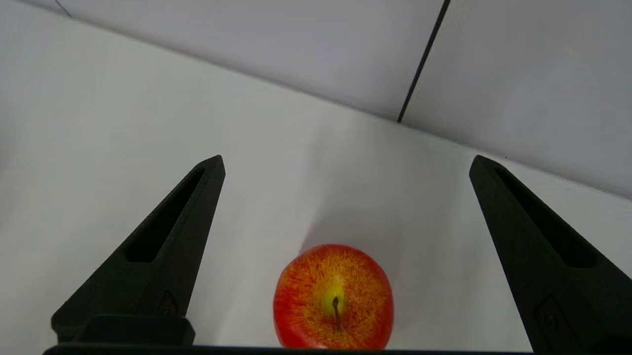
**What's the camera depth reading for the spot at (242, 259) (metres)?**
0.285

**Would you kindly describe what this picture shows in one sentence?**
The picture shows a red and yellow apple resting on a plain white surface between two black gripper fingers, with pale panels behind it.

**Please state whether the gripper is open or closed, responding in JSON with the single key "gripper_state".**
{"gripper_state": "open"}

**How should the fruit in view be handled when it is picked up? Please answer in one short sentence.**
Grasp it gently around its sides to avoid bruising it.

